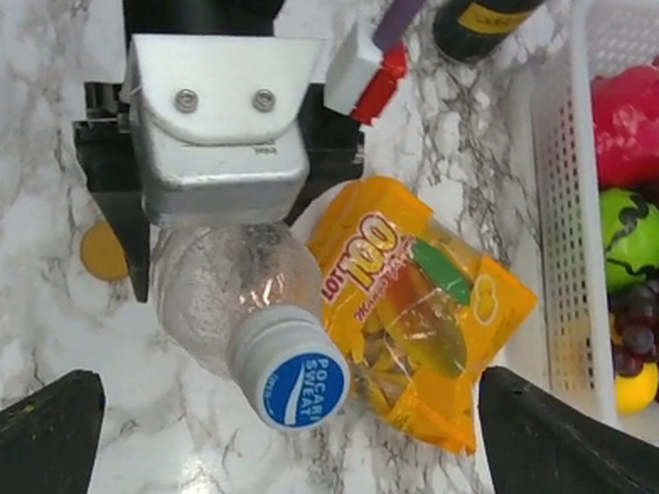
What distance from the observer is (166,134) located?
6.47 inches

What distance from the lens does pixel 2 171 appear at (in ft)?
1.443

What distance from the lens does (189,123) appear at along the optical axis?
164mm

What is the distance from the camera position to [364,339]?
0.437m

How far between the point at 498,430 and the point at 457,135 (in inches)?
17.83

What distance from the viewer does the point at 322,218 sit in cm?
48.8

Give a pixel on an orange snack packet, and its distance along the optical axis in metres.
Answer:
(420, 304), 0.440 metres

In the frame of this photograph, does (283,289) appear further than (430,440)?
No

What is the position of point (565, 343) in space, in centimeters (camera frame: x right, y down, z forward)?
(18.3, 7.5, 51.3)

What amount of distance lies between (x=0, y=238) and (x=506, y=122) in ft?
1.341

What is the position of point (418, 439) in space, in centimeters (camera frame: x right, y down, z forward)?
(6.6, 14.1, 47.8)

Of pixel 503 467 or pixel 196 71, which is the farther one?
pixel 196 71

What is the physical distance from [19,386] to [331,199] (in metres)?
0.257

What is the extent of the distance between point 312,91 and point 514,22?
1.240 feet

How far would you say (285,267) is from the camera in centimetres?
22.5

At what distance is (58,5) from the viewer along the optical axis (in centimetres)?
47.4

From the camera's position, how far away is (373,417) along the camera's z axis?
49.0 centimetres

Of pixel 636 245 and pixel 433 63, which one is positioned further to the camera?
pixel 433 63
